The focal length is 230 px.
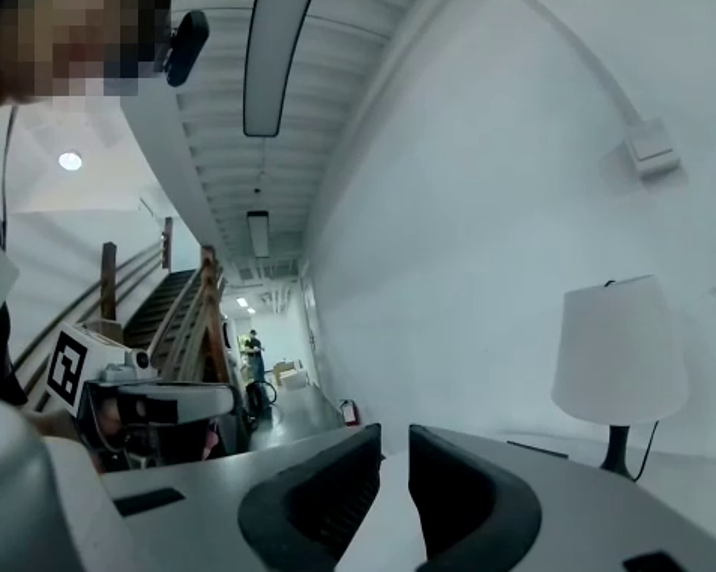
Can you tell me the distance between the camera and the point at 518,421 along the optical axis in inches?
18.77

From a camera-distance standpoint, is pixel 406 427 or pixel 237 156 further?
pixel 237 156

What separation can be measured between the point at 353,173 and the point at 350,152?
173 millimetres

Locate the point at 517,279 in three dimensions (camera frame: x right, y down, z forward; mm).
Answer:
(404, -26, 498)

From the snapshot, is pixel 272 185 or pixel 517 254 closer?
pixel 517 254

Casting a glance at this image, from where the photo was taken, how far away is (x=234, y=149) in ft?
5.583

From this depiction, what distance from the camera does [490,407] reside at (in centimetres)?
58.0

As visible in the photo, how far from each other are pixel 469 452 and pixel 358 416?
2206mm

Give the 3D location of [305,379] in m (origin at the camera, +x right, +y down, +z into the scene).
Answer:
(-1.193, 2.003, 4.698)

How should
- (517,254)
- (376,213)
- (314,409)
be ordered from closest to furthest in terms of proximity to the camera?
1. (517,254)
2. (376,213)
3. (314,409)

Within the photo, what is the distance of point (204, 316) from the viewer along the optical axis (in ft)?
8.196

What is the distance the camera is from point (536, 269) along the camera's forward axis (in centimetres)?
44.6

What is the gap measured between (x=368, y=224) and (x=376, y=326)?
611 millimetres

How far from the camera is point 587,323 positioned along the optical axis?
0.204 metres

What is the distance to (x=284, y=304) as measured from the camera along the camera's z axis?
4.870 m

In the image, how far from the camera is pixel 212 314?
105.82 inches

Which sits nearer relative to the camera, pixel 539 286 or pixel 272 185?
pixel 539 286

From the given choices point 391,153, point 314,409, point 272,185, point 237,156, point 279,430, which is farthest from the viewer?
point 314,409

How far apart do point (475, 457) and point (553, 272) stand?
0.532 metres

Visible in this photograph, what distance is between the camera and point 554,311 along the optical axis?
40.4 cm

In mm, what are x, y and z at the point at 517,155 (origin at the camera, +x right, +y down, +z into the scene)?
(384, -347, 460)

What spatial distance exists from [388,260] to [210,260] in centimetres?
268.4

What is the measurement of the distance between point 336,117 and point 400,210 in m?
1.120
